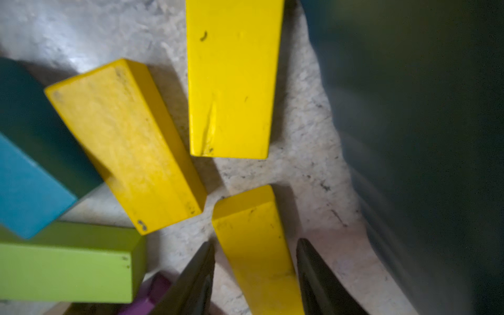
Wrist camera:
The short yellow wooden block at pixel <253, 217> sits 3 inches from the camera.
